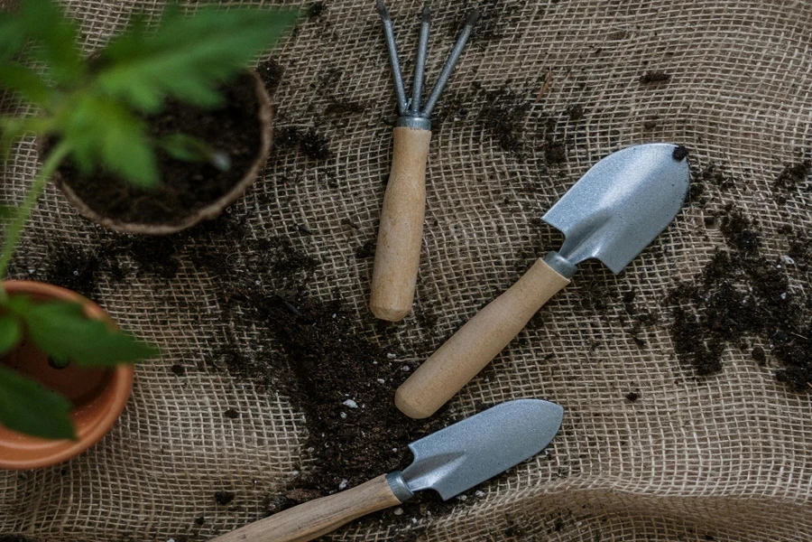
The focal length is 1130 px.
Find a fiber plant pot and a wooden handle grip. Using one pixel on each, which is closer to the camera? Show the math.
Fiber plant pot: at (184, 176), depth ~ 52.2 cm
Wooden handle grip: at (401, 227), depth ~ 60.6 cm
Compare the depths: 52.2 < 60.6
Closer to the camera: fiber plant pot
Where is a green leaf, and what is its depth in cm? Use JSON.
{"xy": [187, 54], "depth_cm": 42.2}
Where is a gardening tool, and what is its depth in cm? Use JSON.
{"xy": [587, 233], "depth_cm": 61.1}
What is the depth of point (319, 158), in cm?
63.2
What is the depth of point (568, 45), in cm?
63.1
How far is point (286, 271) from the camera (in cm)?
63.2
